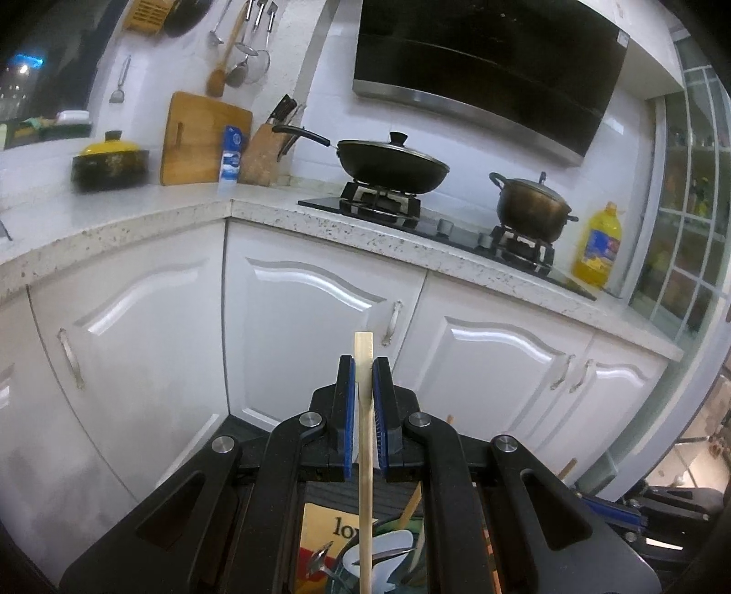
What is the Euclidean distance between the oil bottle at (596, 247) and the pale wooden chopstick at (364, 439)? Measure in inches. 44.6 in
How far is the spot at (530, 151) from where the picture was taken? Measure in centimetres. 83.4 cm
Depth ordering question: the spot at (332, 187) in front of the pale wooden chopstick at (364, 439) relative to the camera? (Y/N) N
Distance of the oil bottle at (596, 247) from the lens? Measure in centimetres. 77.2 cm
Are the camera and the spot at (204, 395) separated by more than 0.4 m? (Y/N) Y
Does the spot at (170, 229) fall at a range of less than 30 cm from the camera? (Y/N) N
